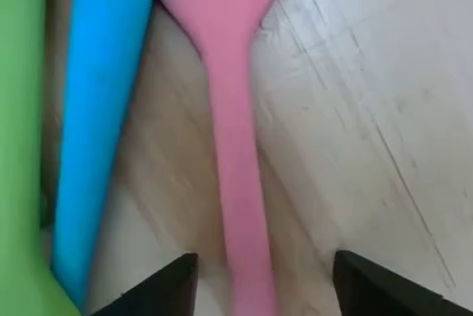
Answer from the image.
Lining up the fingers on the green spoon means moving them 0.066 meters left and 0.001 meters down.
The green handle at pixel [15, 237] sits 0.068 meters from the gripper's fingertips.
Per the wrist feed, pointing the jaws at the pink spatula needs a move up.
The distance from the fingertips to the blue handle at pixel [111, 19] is 0.075 meters.
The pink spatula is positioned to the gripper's left.
